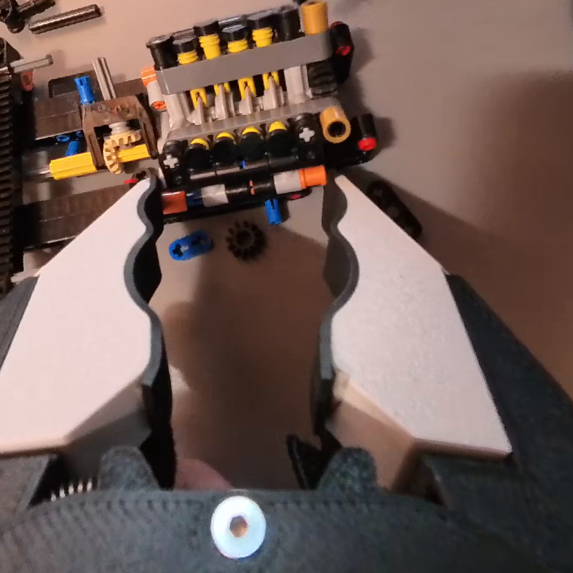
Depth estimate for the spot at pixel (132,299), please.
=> Its depth is about 8.4 cm.
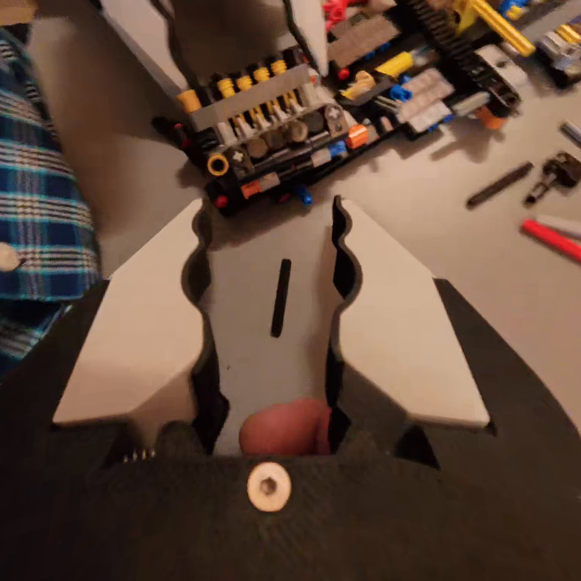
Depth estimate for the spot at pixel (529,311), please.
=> Its depth is about 15.2 cm.
